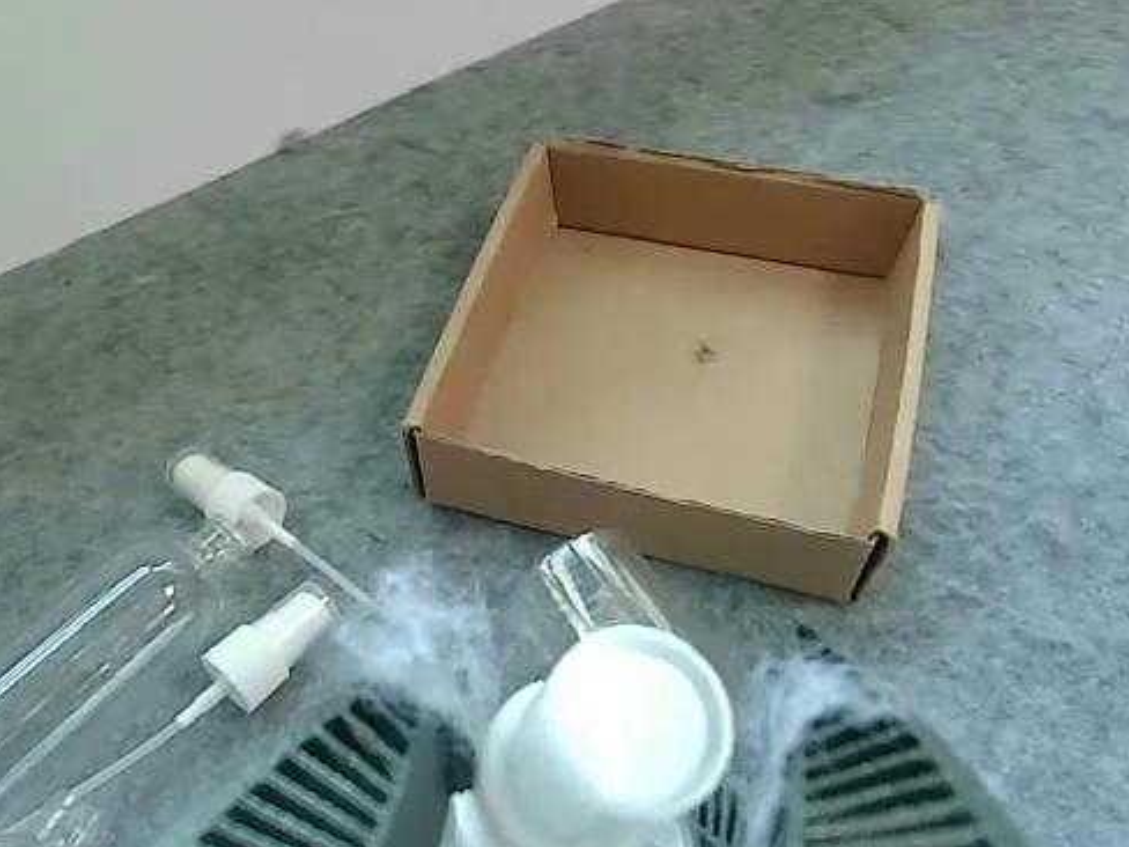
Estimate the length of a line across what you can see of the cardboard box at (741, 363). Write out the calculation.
Physical size: about 15.5 cm
Edges: (461, 296), (920, 406)
Size in the image = sqrt((920 - 461)^2 + (406 - 296)^2) = 472 px
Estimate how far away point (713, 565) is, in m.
0.340
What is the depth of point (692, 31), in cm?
51.9
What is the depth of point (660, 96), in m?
0.492
